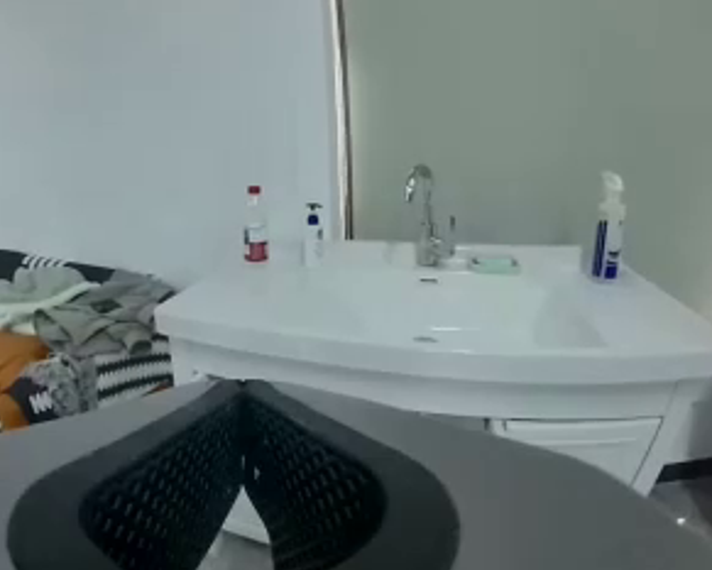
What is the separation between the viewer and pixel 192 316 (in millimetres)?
617

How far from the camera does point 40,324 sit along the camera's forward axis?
846 millimetres

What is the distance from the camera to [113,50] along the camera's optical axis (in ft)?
3.023

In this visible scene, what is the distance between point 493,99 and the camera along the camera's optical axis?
1004mm

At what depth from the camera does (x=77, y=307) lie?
0.963 m

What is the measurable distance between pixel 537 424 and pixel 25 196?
1921 mm

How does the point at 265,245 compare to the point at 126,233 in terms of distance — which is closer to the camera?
the point at 265,245

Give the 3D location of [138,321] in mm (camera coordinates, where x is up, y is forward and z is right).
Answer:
(-131, 958, -613)

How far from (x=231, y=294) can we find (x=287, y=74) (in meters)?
0.640

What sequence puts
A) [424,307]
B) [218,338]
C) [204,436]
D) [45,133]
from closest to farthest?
[204,436] < [218,338] < [424,307] < [45,133]

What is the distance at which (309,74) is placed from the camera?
2.975 ft

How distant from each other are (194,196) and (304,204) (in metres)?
0.372

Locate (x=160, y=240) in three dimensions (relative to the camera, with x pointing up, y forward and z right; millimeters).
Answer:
(132, 1143, -663)

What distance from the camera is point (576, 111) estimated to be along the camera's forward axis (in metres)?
0.986

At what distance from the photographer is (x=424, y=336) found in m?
0.609

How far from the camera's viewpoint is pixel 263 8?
848mm

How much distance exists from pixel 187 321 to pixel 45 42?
1418 millimetres

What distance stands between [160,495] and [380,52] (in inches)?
46.68

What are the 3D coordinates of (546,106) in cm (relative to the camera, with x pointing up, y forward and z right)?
(47.9, 99.3, 58.0)

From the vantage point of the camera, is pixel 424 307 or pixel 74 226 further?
pixel 74 226

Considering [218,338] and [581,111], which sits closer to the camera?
[218,338]

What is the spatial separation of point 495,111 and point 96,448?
118.4 centimetres

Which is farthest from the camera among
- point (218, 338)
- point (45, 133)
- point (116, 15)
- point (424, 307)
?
point (45, 133)
